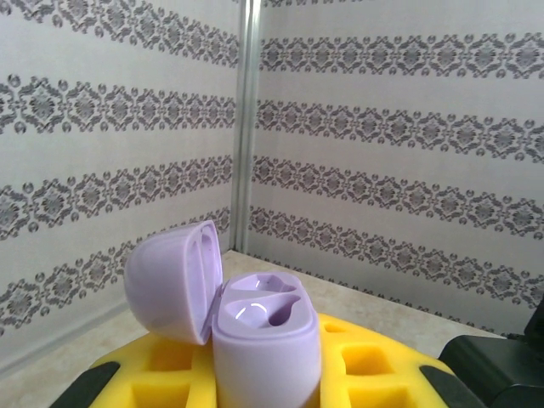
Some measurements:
distance camera to the surface at (252,82)	787 mm
line length the surface at (247,298) to the surface at (178,140)	635 mm
camera range to the surface at (247,298)	69 mm
the surface at (27,222) depth	448 mm
line length the surface at (334,351) to the surface at (318,240)	750 mm
depth to the surface at (318,240)	806 mm
viewer distance to the surface at (178,140)	662 mm
